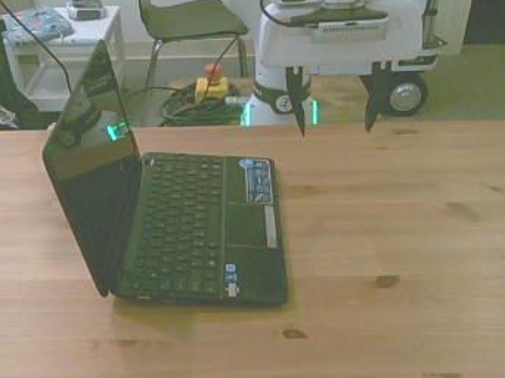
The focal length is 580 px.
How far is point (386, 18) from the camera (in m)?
0.681
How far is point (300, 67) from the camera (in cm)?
71.7
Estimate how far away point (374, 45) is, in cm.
69.3
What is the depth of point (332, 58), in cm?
70.3
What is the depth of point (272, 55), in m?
0.704
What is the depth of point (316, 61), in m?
0.706
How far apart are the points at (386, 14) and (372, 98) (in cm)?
10.8
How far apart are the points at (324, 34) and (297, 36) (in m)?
0.032
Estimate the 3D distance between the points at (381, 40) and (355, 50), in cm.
3.3
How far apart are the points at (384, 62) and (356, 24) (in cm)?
6.3
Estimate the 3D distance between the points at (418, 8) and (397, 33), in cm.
3.5
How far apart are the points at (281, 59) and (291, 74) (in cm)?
2.7
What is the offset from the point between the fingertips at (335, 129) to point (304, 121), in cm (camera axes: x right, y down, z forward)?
-4.4, -0.9, -1.5
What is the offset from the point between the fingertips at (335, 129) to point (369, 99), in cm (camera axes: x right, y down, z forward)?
3.6, -3.5, -3.1
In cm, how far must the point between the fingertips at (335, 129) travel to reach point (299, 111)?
6.1
